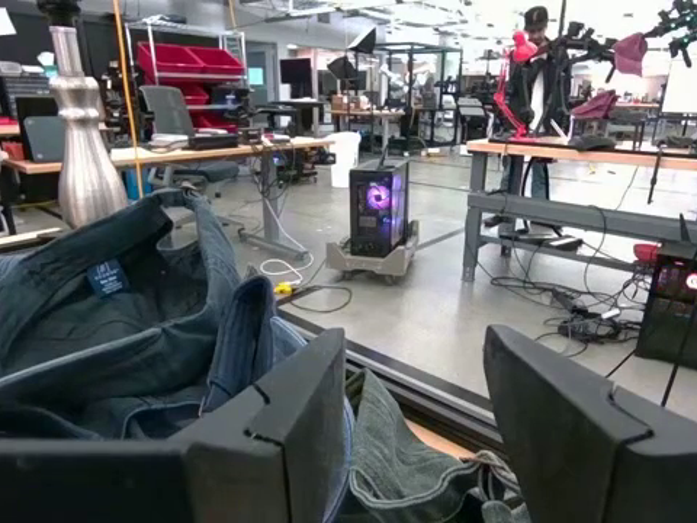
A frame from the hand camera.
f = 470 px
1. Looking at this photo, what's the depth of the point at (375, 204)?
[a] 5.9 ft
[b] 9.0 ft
b
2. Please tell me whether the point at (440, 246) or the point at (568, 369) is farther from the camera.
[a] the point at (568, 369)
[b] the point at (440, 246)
b
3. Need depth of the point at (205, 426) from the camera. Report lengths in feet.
0.2 ft.
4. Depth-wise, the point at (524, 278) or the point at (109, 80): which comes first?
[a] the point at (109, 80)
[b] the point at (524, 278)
b
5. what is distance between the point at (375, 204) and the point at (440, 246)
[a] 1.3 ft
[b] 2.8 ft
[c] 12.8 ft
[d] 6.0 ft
b
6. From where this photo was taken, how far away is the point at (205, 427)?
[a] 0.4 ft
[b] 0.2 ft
b
